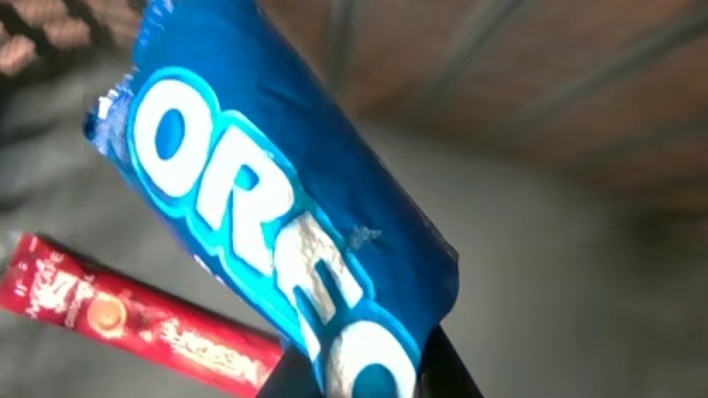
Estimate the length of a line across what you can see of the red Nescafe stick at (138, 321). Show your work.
Actual size ≈ 2.9 cm
Opposite edges: (126, 351), (153, 289)
Apparent size = sqrt((153 - 126)^2 + (351 - 289)^2) = 68 px
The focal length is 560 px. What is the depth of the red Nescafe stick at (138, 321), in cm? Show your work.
Distance from the camera = focal length * actual size / apparent size = 560 * 2.9 / 68 = 23.9 cm
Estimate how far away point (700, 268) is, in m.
0.278
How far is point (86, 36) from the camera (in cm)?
25.5
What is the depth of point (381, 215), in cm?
7.5
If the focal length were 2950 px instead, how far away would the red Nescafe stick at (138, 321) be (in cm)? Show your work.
Distance from the camera = focal length * actual size / apparent size = 2950 * 2.9 / 68 = 125.8 cm
